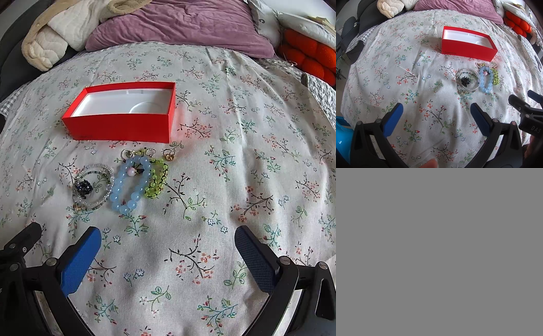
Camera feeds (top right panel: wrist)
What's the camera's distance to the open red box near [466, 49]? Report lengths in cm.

~20.9 centimetres

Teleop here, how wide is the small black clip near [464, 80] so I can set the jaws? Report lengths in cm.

~2.3 centimetres

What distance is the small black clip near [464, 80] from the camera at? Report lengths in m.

~0.189 metres

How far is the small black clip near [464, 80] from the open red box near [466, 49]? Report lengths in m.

~0.095 metres

